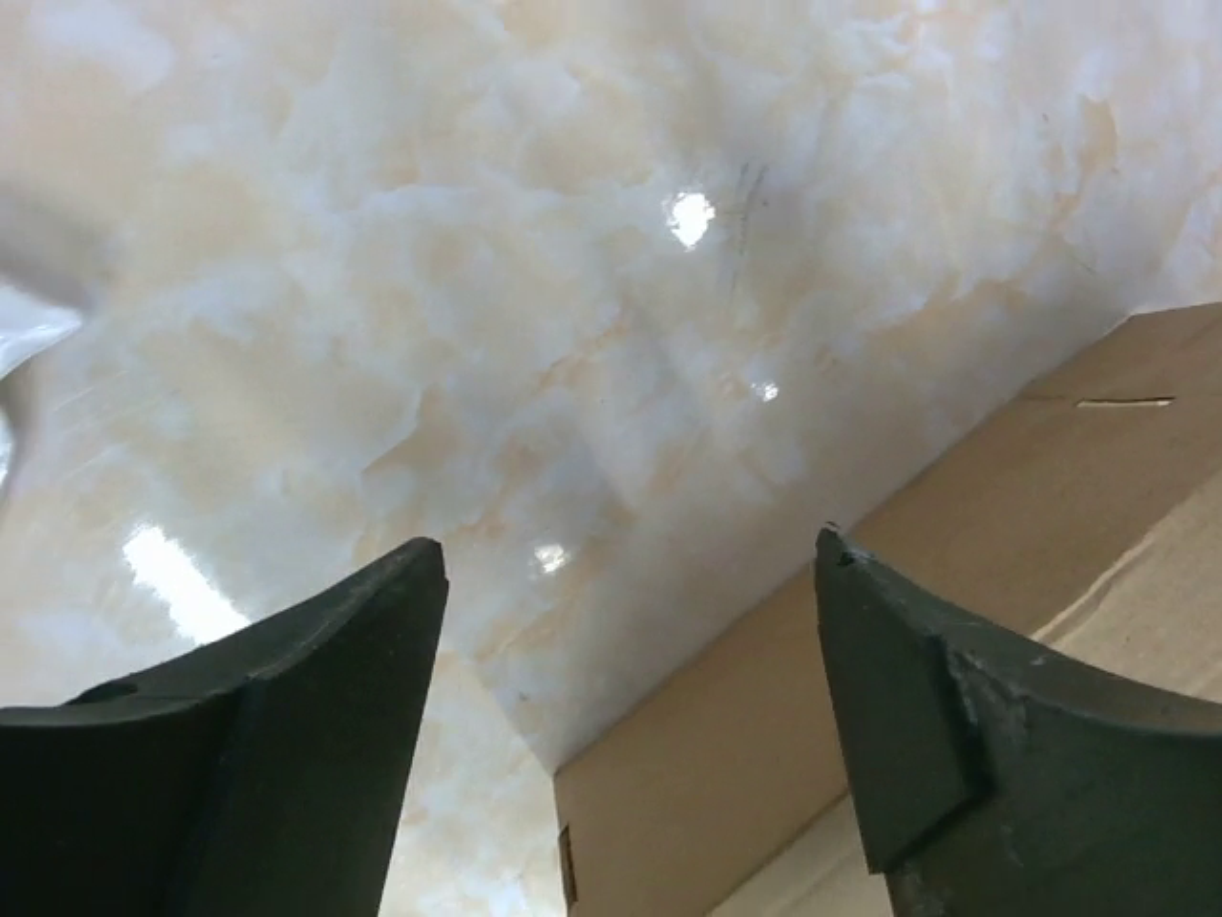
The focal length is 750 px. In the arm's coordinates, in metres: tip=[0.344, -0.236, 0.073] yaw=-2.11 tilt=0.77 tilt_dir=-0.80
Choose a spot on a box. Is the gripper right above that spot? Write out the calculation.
Box: at (1062, 524)
Spot straight below the gripper: (578, 503)
Error right in the picture ≈ 0.092 m
Error up in the picture ≈ 0.004 m
Picture right, in the arm's axes = (cos(yaw), sin(yaw)) = (cos(-2.11), sin(-2.11)) = (-0.513, -0.858)
Picture up, in the arm's axes = (-sin(yaw), cos(yaw)) = (0.858, -0.513)
Move = error right × picture right + error up × picture up = 0.092 × (-0.513, -0.858) + 0.004 × (0.858, -0.513) = (-0.044, -0.081) m
Goal = tip + move = (0.344, -0.236) + (-0.044, -0.081) = (0.300, -0.317) m
Distance to move = √((-0.044)² + (-0.081)²) = 0.092 m
Lined up (within 0.02 m)? 0.092 ≥ 0.02, so no
